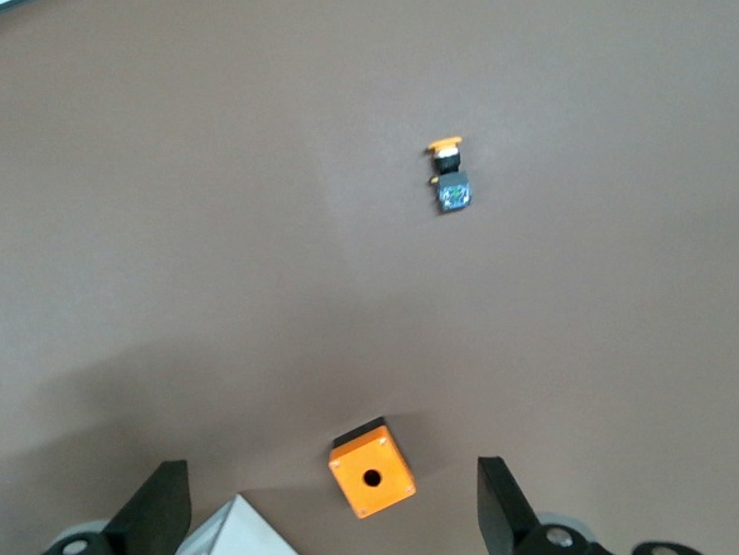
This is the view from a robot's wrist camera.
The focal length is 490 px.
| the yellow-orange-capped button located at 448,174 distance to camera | 54.8 centimeters. |
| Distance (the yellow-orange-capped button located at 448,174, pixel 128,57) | 39.1 centimeters. |
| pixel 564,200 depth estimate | 57.8 centimeters. |
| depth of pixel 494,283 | 58.9 centimeters. |
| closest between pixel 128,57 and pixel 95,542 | Pixel 95,542. |
